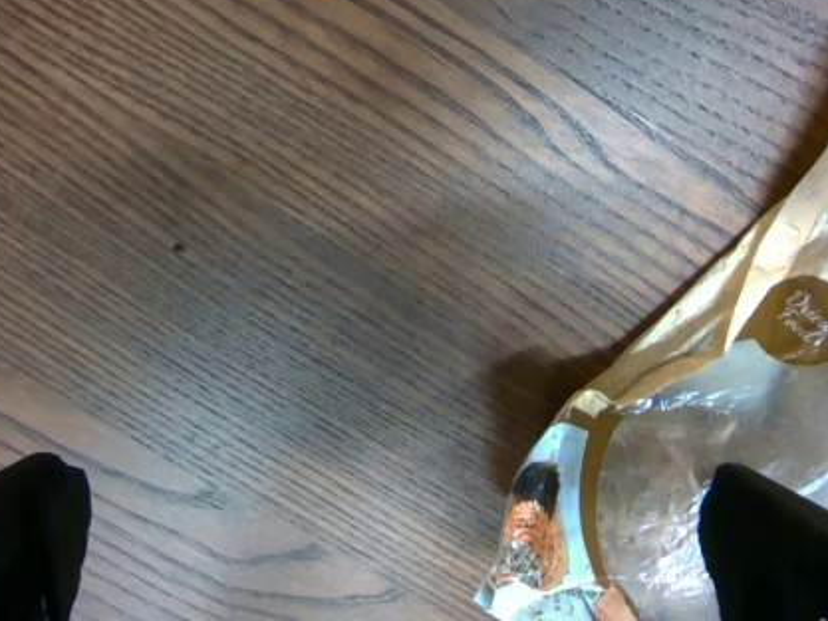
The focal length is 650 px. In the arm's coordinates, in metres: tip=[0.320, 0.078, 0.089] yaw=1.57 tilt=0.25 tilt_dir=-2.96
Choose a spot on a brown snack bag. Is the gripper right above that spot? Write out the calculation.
Brown snack bag: at (825, 372)
Going straight down, the gripper lands at: (401, 309)
Gap right in the picture ≈ 0.106 m
Gap up in the picture ≈ -0.005 m
Picture right, in the arm's axes = (cos(yaw), sin(yaw)) = (cos(1.57), sin(1.57)) = (0.001, 1.000)
Picture up, in the arm's axes = (-sin(yaw), cos(yaw)) = (-1.000, 0.001)
Move = gap right · picture right + gap up · picture up = 0.106 · (0.001, 1.000) + (-0.005) · (-1.000, 0.001) = (0.005, 0.106) m
New position = tip + move = (0.320, 0.078) + (0.005, 0.106) = (0.325, 0.184) m
Length of the move = √(0.005² + 0.106²) = 0.106 m
Lined up (within 0.02 m)? 0.106 ≥ 0.02, so no
